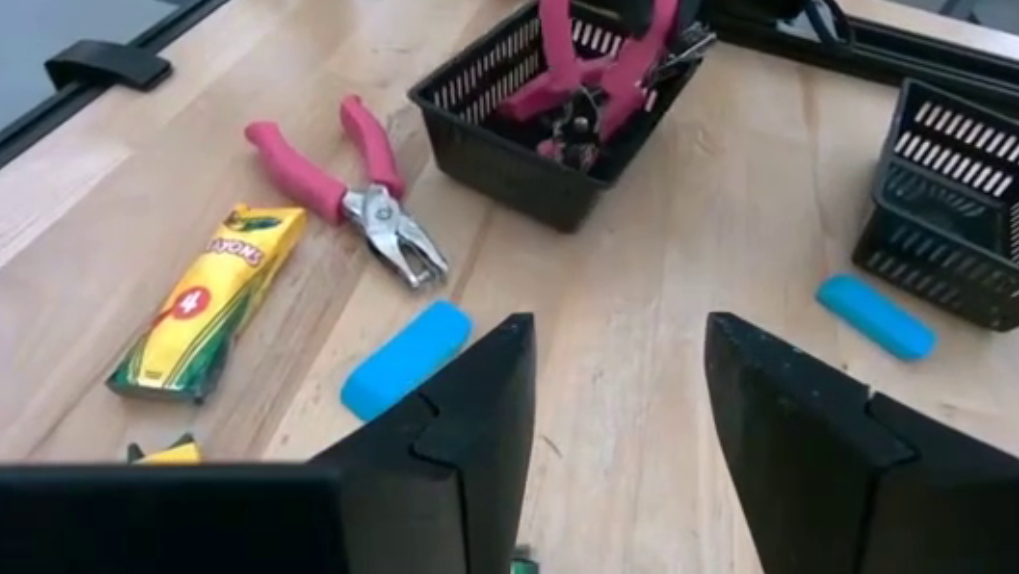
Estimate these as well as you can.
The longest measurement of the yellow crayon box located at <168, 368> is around four inches.
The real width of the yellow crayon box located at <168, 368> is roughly one inch.
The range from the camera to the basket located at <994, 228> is sixteen inches.
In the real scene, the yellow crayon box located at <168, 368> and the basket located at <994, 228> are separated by eighteen inches, point to point.
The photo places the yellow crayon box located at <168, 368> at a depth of nine inches.
